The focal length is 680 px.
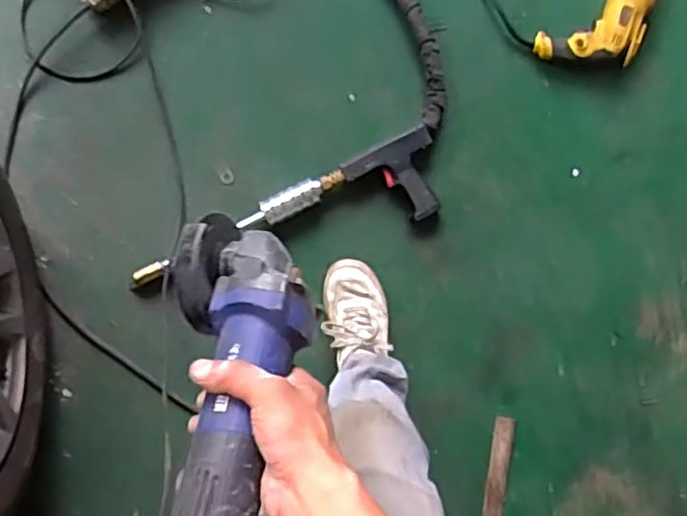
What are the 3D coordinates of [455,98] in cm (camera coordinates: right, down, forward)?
(21.7, -30.8, 132.0)

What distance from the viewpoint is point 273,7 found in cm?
120.3

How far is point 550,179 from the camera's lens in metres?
1.318

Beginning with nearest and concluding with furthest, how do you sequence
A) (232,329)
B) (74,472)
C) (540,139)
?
1. (232,329)
2. (74,472)
3. (540,139)

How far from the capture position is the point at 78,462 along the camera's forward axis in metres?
1.166

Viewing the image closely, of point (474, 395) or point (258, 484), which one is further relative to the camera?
point (474, 395)

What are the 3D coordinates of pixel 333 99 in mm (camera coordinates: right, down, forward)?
(-18, -283, 1219)

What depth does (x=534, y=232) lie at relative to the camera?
1.301 m

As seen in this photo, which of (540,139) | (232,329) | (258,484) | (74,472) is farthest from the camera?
(540,139)

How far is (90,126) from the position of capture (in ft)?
3.917

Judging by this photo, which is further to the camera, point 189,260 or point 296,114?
point 296,114

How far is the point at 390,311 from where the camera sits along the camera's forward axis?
4.086 feet

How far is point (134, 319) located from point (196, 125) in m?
0.362

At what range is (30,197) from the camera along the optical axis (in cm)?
117.5

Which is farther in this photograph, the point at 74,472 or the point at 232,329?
the point at 74,472

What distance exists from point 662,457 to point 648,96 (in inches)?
27.41

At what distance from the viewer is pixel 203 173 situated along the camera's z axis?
3.985 ft

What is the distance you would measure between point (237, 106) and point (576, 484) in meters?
0.929

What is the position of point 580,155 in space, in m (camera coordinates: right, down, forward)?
(0.457, -0.197, 1.322)

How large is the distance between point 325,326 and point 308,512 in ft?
2.459

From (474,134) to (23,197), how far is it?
2.713 feet

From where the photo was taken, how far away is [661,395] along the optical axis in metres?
1.312

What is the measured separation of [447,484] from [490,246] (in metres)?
0.441
